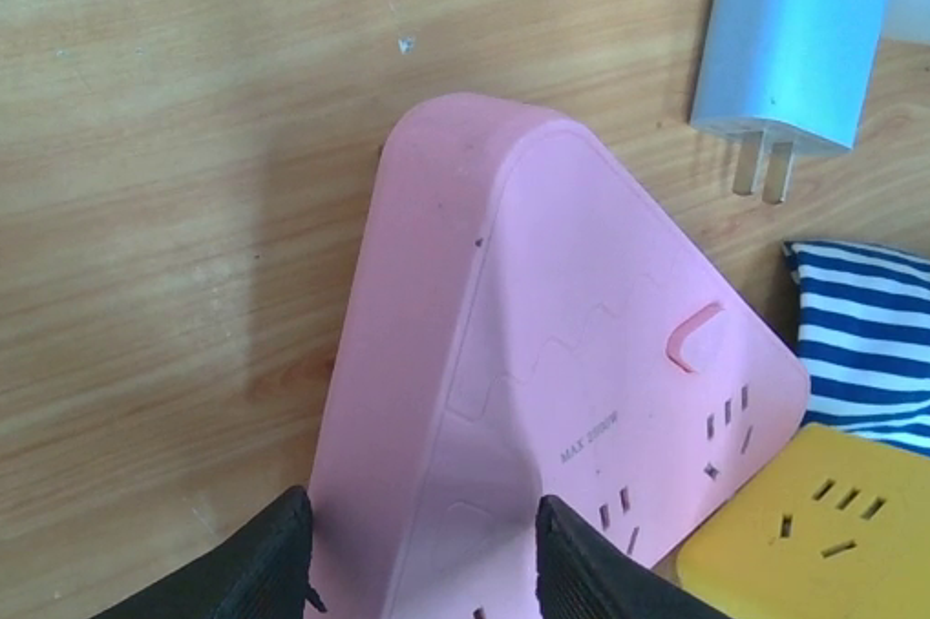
If the photo is rotated 180 degrees, on which side of the charger near column 797, row 17 does the power strip near column 565, row 367 appear, right or left?
(A) left
(B) right
(B)
If x-coordinates increased from the right edge toward the left edge, would the power strip near column 565, row 367 have a lower x-coordinate than the charger near column 797, row 17?
(A) no
(B) yes
(A)
Which of the power strip near column 565, row 367 or the charger near column 797, row 17 would a wiper moving downward from the image's top border reach sooner?
(A) the power strip
(B) the charger
(B)
